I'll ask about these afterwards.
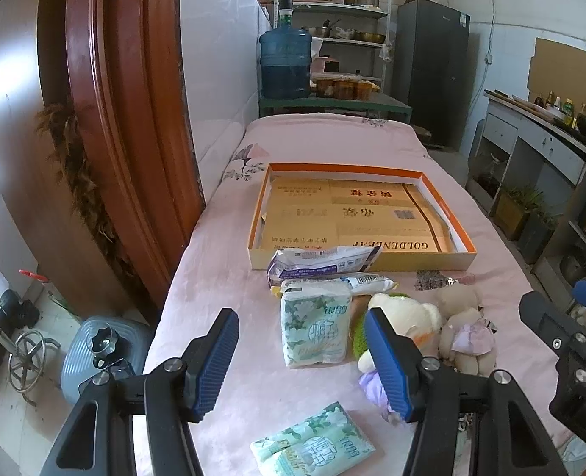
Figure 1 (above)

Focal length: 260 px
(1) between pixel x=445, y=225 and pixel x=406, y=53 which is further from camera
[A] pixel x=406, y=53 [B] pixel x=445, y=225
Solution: [A]
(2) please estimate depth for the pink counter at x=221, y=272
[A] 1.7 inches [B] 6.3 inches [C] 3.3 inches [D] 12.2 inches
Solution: [D]
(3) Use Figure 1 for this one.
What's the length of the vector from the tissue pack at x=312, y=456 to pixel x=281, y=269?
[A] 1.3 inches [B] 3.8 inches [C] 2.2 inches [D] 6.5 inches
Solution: [D]
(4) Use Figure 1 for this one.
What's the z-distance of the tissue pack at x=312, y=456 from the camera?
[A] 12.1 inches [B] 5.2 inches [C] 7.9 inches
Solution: [B]
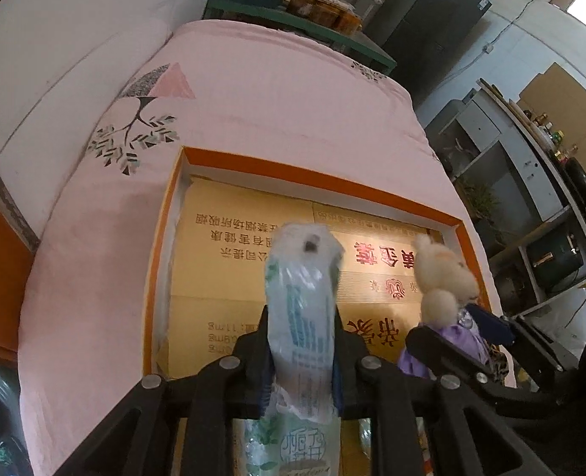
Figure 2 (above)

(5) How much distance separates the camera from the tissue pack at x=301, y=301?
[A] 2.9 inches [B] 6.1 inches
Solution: [A]
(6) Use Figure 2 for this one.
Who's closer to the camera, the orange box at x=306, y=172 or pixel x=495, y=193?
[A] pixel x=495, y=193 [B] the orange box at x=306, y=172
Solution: [B]
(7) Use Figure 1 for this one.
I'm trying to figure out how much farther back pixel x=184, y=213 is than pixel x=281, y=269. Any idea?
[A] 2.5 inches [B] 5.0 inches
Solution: [B]
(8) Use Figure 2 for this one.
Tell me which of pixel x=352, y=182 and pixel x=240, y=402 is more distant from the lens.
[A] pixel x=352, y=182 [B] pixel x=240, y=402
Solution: [A]
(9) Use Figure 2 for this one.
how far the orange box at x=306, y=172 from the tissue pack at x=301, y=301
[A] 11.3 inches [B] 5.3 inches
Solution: [B]
